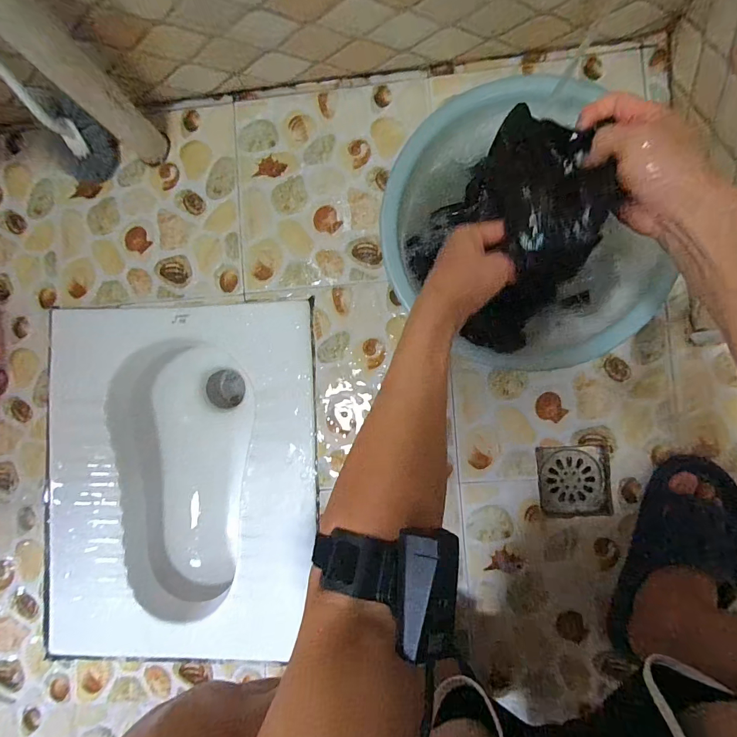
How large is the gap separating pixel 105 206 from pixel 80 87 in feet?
0.583

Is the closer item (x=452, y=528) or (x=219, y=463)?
(x=452, y=528)

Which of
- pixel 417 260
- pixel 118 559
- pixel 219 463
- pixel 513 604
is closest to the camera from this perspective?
pixel 417 260

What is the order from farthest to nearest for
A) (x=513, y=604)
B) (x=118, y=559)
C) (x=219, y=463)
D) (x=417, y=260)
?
1. (x=219, y=463)
2. (x=118, y=559)
3. (x=513, y=604)
4. (x=417, y=260)

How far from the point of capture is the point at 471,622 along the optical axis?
53.8 centimetres

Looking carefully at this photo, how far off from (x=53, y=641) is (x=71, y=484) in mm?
230

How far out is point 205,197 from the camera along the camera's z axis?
593 mm

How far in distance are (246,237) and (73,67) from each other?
0.260 meters

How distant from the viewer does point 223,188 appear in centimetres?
59.2

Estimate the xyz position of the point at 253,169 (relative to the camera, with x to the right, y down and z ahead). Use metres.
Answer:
(-0.175, -0.304, 0.589)

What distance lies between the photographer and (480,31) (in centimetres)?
52.1

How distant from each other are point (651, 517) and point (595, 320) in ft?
0.956

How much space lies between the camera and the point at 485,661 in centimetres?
53.0

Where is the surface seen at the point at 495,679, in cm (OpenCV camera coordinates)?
(17.4, 42.8, 52.9)

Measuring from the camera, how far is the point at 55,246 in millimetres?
616

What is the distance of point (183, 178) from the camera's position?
596 millimetres

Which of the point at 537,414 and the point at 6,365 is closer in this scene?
the point at 537,414

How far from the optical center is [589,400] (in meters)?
0.537

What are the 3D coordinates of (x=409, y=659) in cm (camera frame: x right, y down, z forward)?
(2.3, 16.4, 21.7)

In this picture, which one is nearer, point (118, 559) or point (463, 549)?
point (463, 549)

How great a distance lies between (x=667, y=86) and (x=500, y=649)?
82.0cm

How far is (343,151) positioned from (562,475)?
22.77 inches

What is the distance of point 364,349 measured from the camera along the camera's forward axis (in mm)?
570
